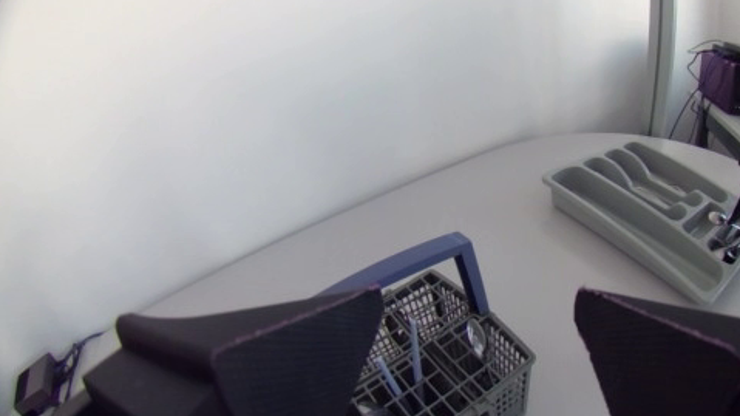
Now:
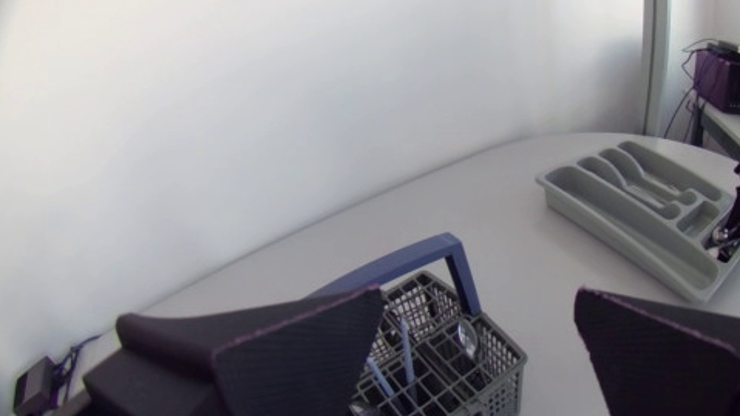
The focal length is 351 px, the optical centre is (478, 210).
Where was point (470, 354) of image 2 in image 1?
[478, 354]
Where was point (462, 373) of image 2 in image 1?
[470, 373]
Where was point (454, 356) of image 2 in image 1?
[462, 356]
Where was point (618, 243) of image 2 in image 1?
[624, 244]
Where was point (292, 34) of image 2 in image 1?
[299, 33]
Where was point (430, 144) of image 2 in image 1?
[436, 144]
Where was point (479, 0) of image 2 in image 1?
[486, 0]
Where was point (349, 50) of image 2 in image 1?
[356, 49]
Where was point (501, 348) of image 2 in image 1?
[509, 348]
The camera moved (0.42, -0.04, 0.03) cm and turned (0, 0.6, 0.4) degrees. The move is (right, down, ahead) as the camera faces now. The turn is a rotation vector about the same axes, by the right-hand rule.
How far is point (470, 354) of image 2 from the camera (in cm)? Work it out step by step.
Match in image 1: (478, 354)
Lens distortion: too large to triangulate
Depth by eye: about 25.6 cm
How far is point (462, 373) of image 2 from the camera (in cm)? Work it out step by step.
Match in image 1: (470, 373)
Lens distortion: too large to triangulate
Depth by eye: about 25.8 cm
